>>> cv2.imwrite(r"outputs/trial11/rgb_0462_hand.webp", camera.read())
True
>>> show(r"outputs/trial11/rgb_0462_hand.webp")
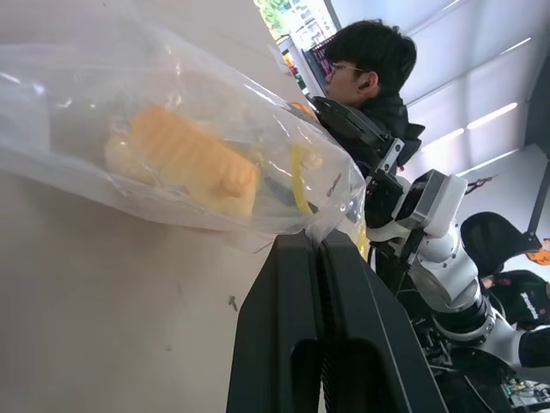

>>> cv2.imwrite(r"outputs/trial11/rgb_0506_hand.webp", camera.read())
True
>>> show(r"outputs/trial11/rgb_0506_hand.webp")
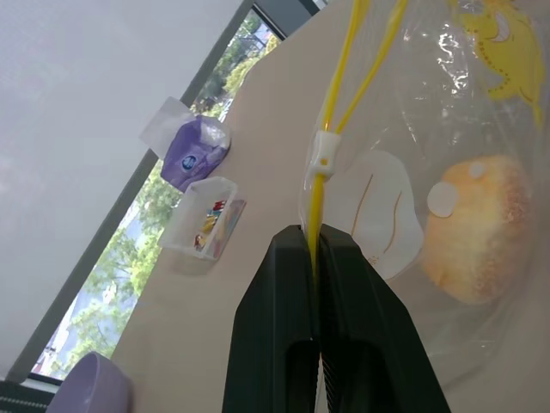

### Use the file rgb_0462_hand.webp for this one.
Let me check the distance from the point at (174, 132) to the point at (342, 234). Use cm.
I'd say 7.4 cm.

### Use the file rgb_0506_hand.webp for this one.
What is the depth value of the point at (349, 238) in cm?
The point at (349, 238) sits about 8.1 cm away.

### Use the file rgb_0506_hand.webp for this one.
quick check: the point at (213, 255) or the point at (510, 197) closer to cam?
The point at (510, 197) is nearer.

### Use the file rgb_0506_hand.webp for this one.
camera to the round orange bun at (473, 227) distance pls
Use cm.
Approximately 15.3 cm.

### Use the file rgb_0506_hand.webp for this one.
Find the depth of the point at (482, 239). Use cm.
That's 15.1 cm.

